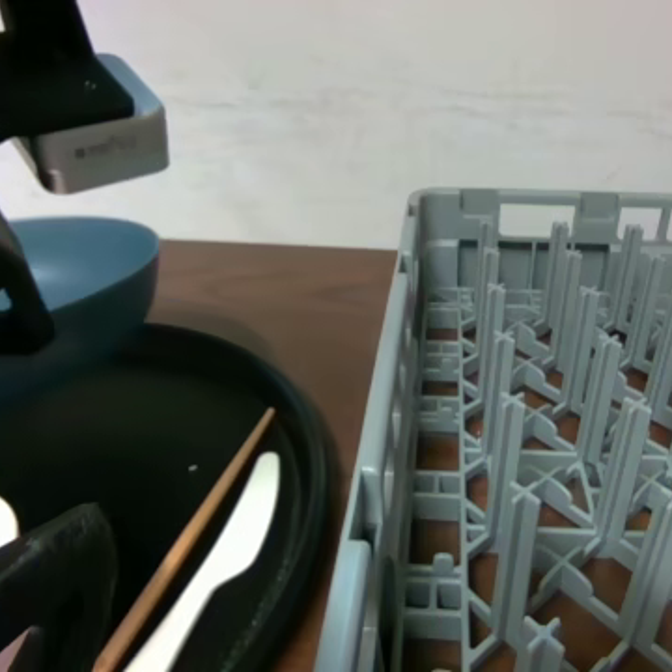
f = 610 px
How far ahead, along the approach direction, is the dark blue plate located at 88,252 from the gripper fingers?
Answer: about 28.7 centimetres
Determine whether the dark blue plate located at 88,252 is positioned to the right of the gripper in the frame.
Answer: no
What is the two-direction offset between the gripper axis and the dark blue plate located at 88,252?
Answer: left 20.8 centimetres; down 3.8 centimetres
